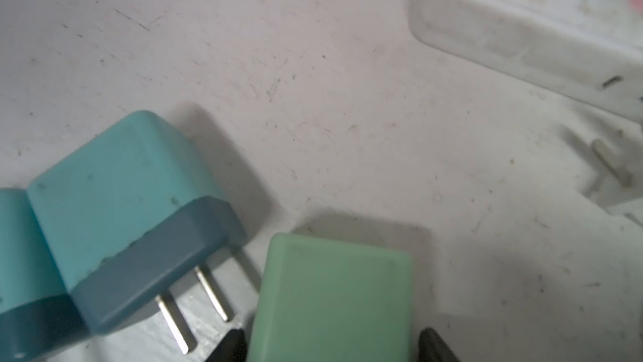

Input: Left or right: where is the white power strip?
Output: right
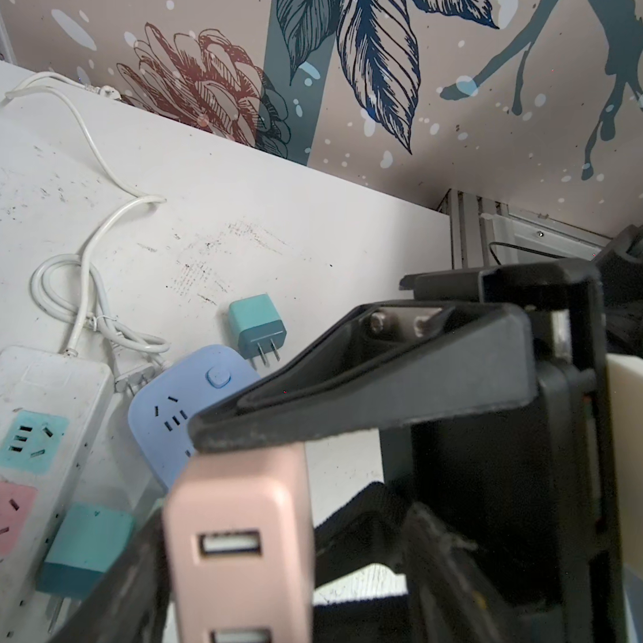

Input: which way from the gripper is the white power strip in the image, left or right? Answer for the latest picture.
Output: left
